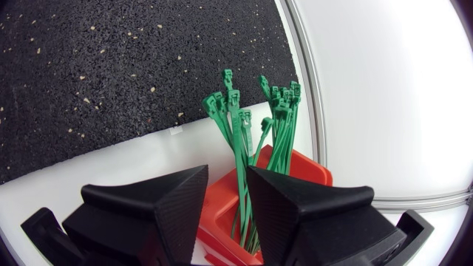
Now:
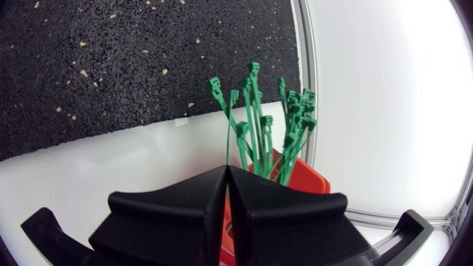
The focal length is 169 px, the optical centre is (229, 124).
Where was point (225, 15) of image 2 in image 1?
[202, 28]
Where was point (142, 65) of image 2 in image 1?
[132, 87]
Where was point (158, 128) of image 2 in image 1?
[154, 137]
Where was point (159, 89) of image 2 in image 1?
[149, 104]
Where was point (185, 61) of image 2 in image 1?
[170, 77]
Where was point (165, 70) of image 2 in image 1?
[153, 88]
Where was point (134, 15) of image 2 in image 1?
[119, 47]
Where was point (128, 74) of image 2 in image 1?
[122, 96]
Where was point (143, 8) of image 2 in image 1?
[125, 39]
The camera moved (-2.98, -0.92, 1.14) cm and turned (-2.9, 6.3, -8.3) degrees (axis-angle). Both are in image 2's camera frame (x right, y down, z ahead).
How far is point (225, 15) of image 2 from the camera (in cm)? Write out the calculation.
In image 1: (202, 28)
Lens distortion: too large to triangulate
Depth by eye ~ 16.3 cm
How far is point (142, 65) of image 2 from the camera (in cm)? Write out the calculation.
In image 1: (132, 87)
Lens distortion: too large to triangulate
Depth by eye ~ 10.6 cm
